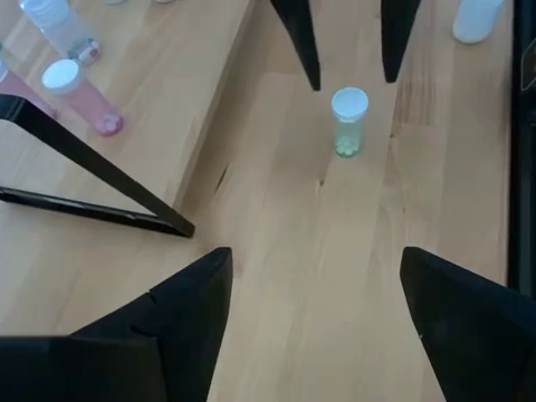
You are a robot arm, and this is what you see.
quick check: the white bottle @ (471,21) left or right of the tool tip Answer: right
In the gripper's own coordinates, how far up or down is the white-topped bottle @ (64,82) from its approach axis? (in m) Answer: up by 0.050 m
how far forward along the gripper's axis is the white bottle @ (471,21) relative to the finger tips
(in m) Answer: approximately 0.263 m
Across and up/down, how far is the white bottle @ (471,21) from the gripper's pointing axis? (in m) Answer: right by 0.159 m and up by 0.100 m
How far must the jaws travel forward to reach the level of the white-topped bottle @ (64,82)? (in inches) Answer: approximately 6.4 in
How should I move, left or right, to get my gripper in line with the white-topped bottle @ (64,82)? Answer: left
